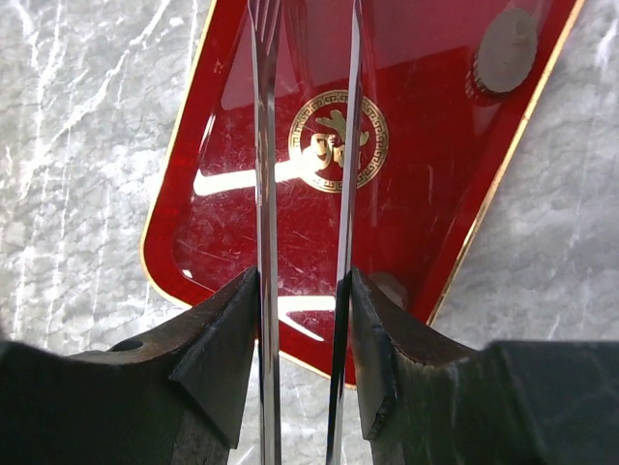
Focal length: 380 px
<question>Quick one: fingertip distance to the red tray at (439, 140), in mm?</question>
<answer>approx 107 mm</answer>
